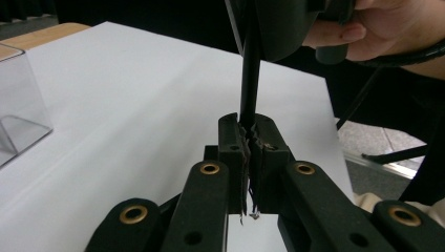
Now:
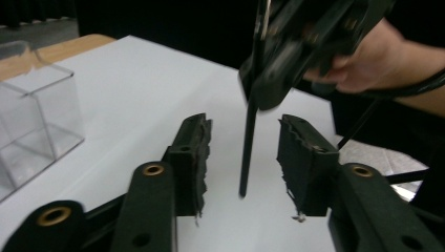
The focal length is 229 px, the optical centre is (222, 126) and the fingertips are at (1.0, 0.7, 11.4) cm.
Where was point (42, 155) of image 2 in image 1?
[2, 150]
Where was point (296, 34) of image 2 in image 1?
out of view
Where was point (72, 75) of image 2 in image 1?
[24, 52]
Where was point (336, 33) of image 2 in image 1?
out of view
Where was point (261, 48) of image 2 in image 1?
out of view
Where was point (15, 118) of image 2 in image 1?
out of view
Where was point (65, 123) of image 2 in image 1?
[30, 114]
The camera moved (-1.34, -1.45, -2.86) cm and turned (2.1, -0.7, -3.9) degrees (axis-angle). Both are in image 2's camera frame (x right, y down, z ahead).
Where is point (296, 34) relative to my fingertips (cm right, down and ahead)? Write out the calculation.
In image 1: out of view, so can't triangulate
Depth by eye ≈ 16.1 cm
Right of the camera = (x - centre x) · depth / focal length = (296 - 222) · 16.1 / 229 = 5.2 cm
Down from the camera = (y - centre y) · depth / focal length = (34 - 126) · 16.1 / 229 = -6.5 cm
Offset = (right, down, depth) - fingertips = (5.2, -6.5, 16.1) - (1.0, 0.7, 11.4) = (4.2, -7.2, 4.7) cm
Between the fingers? no
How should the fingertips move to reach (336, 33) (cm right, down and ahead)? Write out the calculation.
In image 1: out of view, so can't triangulate
Depth by eye ≈ 13.7 cm
Right of the camera ≈ 6.9 cm
Down from the camera ≈ -5.7 cm
Offset = (right, down, depth) - fingertips = (6.9, -5.7, 13.7) - (1.0, 0.7, 11.4) = (5.9, -6.4, 2.3) cm
Between the fingers? no
